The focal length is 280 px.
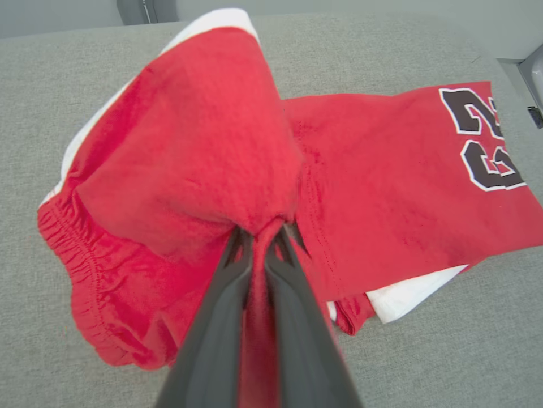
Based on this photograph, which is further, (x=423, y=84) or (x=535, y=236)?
(x=423, y=84)

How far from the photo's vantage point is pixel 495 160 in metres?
0.24

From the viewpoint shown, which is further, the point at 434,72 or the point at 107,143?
the point at 434,72

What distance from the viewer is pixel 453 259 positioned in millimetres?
211

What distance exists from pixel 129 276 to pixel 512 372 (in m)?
0.29

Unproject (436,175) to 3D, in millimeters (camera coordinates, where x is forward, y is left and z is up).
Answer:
(220, -124, 21)

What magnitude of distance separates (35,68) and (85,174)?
196 millimetres

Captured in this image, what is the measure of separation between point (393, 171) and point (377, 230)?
0.05 metres

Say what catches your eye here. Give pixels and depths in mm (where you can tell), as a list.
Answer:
- elastic waistband (78, 266): 144 mm
- red garment (192, 142)

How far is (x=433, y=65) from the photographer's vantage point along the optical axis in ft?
1.02

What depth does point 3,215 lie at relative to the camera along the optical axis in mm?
187

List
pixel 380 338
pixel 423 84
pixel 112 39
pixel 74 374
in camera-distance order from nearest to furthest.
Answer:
pixel 74 374
pixel 380 338
pixel 112 39
pixel 423 84

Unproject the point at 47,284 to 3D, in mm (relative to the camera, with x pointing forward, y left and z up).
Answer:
(178, 156, -57)

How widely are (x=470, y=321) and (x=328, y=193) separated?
15.4 cm

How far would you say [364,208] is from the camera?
0.21 m

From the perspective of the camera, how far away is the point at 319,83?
0.906ft

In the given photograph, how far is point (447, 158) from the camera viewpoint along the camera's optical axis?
0.22 metres

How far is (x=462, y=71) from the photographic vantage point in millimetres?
315
